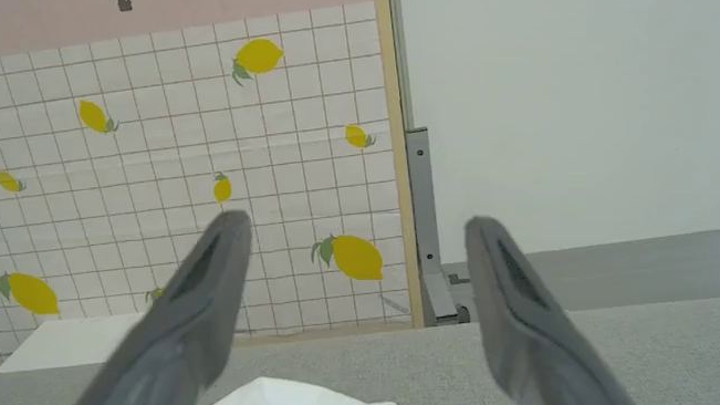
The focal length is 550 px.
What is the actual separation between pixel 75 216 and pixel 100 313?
0.190 m

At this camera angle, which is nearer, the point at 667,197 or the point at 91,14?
the point at 91,14

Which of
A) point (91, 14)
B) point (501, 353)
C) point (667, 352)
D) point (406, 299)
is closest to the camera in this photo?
point (501, 353)

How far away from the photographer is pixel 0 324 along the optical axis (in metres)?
0.988

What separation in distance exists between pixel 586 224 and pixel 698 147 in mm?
245

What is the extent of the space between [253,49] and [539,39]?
50.7 cm

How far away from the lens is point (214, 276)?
0.292ft

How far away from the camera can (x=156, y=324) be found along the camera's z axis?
7.8 cm

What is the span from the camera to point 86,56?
815 millimetres

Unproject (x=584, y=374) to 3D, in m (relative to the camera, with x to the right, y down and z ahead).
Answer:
(0.030, 0.023, 0.074)

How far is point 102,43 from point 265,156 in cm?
30.3

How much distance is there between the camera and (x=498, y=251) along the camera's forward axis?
0.318 feet

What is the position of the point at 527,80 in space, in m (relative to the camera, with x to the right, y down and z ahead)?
(0.302, -0.222, 0.994)

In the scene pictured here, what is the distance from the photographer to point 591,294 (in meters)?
1.142

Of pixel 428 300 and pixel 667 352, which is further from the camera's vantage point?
pixel 428 300

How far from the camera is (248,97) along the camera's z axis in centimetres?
83.7

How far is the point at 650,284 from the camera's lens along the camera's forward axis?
1134 millimetres

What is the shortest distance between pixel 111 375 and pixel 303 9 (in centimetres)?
78.6

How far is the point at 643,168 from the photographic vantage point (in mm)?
1052

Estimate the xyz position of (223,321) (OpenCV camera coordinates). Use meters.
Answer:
(-0.022, 0.019, 0.087)

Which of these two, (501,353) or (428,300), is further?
(428,300)

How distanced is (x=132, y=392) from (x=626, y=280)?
1.213m

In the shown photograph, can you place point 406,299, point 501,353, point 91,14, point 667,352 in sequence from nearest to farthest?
point 501,353 → point 667,352 → point 91,14 → point 406,299
